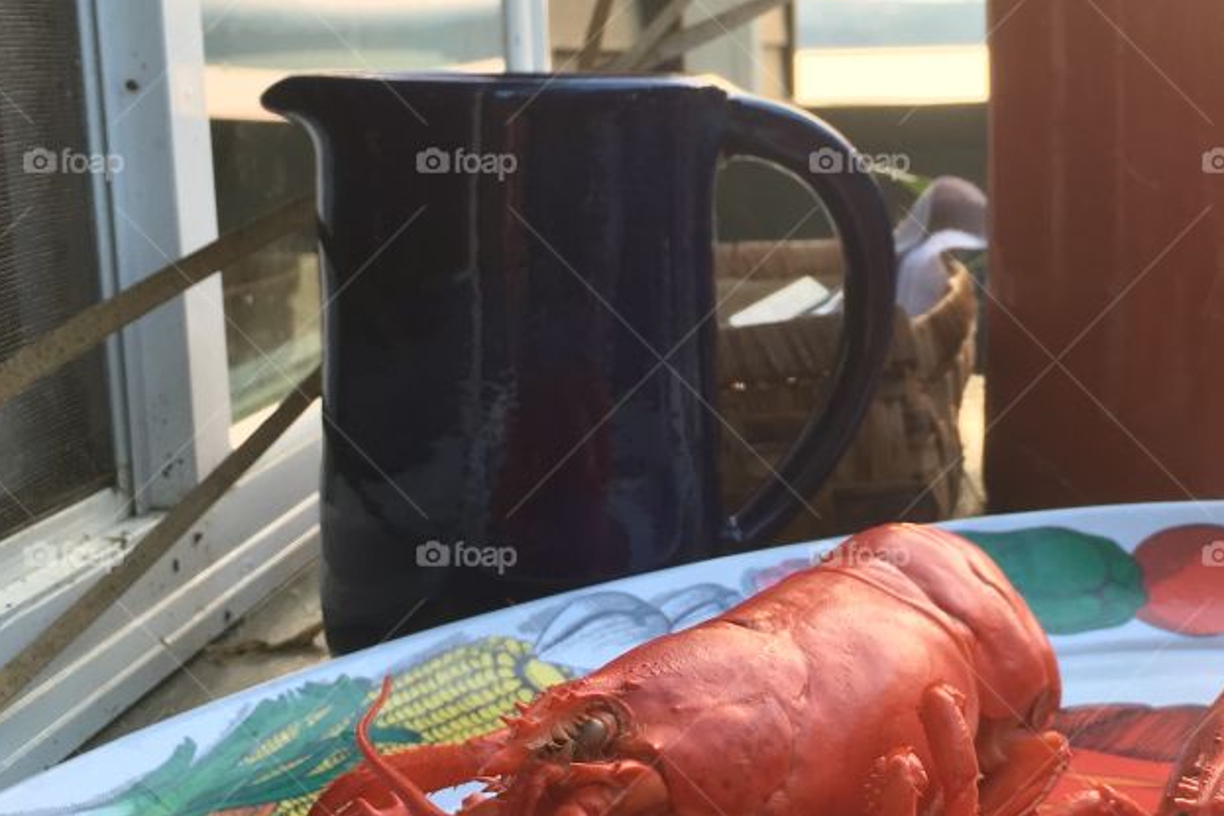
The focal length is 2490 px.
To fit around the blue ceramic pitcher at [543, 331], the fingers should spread 17.2 cm.
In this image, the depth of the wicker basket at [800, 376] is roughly 78.4 cm.
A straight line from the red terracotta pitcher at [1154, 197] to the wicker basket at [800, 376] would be 12.4 cm long.
